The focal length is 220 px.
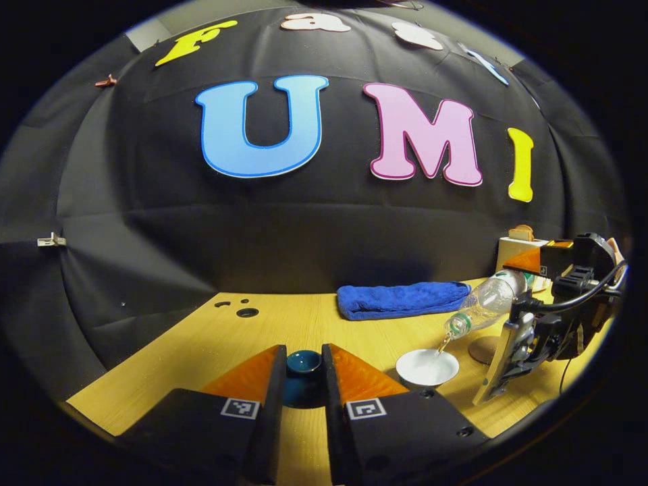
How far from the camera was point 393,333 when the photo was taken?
36.6cm

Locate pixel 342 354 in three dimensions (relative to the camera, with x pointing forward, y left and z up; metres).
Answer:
(0.123, -0.014, -0.083)

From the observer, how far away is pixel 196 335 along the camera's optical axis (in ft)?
1.062

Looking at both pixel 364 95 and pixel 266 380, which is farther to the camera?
pixel 364 95

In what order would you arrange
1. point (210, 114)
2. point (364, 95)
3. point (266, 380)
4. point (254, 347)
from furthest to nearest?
point (364, 95) > point (210, 114) > point (254, 347) > point (266, 380)

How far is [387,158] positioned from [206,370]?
585 millimetres

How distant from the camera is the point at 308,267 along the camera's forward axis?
21.47 inches

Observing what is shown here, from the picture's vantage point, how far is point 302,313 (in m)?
0.477

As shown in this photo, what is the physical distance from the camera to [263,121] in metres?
0.393

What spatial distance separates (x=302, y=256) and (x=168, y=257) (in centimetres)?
38.7

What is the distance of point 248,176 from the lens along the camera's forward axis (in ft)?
1.359

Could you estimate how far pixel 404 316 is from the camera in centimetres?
42.7

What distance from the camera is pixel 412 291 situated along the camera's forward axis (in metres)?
0.540

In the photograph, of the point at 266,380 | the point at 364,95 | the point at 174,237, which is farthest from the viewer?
the point at 174,237

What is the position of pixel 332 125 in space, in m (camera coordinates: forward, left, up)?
(0.421, -0.027, 0.304)

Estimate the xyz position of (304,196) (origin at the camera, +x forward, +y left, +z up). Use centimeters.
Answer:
(46.9, 4.2, 11.8)

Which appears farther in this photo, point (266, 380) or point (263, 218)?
point (263, 218)

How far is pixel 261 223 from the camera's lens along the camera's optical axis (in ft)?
1.598

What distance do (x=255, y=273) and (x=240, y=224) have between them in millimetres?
161

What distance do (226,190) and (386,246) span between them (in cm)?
41.6

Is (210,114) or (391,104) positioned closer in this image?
(210,114)

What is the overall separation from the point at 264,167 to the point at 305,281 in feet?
1.127

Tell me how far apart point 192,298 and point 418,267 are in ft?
2.204
